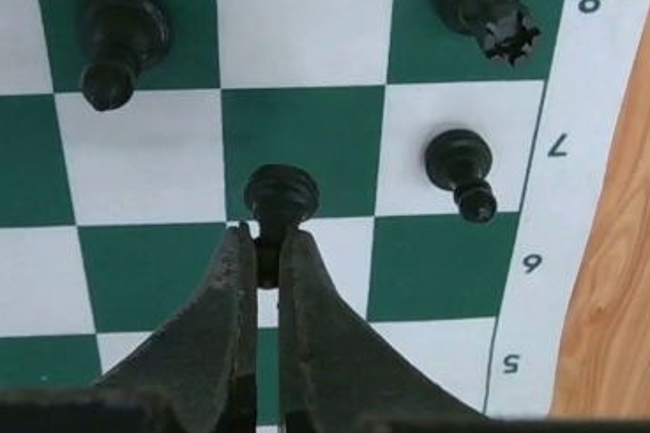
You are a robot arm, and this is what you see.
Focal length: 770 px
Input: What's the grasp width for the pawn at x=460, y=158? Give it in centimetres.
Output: 1.3 cm
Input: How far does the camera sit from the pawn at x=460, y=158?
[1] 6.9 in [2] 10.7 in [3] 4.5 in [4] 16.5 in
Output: 1
